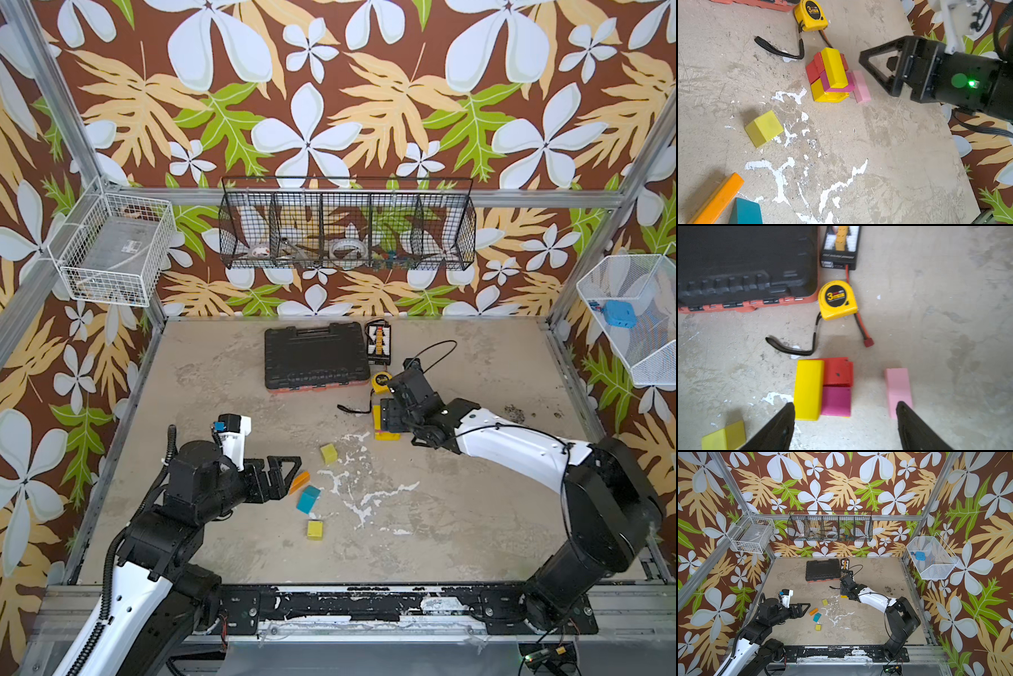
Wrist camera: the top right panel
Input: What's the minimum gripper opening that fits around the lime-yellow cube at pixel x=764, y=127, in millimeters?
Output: 41 mm
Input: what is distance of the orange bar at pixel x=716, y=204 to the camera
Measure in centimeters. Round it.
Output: 22 cm
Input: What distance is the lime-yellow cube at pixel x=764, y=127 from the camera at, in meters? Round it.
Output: 0.28 m
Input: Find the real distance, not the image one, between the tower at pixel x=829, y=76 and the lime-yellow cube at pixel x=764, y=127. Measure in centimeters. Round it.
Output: 13 cm
